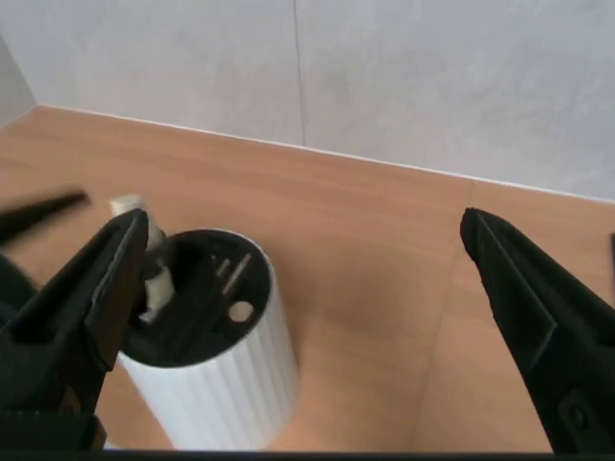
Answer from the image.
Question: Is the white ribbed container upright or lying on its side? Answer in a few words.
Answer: Upright

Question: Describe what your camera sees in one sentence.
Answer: Between two dark gripper fingers, a white ribbed round container with a dark top holding a few items sits on a wood-coloured surface in front of a pale grey wall.

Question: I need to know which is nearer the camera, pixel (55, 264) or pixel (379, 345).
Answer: pixel (379, 345)

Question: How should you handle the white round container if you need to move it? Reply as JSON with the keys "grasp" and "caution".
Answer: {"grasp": "grip the outer wall or pinch the rim from above", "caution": "keep it level so the items in it don't fall out"}

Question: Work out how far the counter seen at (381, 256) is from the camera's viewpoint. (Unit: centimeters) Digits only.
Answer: 59.4

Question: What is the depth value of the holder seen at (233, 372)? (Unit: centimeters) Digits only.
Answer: 33.3

